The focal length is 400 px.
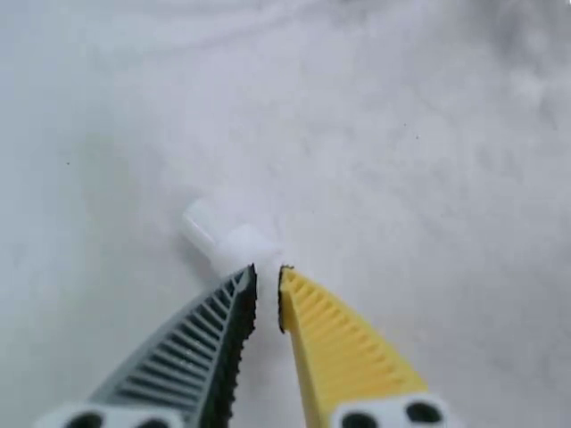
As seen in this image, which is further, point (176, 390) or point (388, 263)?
point (388, 263)

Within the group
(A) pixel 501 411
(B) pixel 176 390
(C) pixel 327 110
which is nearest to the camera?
(B) pixel 176 390

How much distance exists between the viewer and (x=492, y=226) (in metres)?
0.148

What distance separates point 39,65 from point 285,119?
0.136m

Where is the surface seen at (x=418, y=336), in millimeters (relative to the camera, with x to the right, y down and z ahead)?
(48, 44, 147)

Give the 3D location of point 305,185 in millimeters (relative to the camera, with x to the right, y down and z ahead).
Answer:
(8, -12, 166)

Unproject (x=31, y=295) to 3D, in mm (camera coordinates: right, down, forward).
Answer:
(-117, 37, 186)

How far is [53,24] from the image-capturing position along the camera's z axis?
209 millimetres

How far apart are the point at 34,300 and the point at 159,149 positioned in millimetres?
90

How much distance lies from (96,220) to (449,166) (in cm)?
15.3

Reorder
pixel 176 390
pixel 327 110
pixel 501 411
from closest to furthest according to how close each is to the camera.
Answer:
pixel 176 390
pixel 501 411
pixel 327 110

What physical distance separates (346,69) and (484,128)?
0.060 m

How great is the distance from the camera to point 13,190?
0.648 ft

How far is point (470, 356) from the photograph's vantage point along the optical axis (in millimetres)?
142

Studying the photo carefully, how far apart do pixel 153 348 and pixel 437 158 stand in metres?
0.121

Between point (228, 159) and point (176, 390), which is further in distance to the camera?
point (228, 159)

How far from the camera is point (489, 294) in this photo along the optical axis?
14.4 cm

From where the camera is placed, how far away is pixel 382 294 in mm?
152

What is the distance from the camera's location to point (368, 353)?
0.094m

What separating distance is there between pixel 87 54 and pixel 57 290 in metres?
0.115

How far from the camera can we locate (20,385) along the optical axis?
17.9 cm

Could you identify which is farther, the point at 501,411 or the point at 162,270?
the point at 162,270

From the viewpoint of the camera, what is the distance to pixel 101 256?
181mm
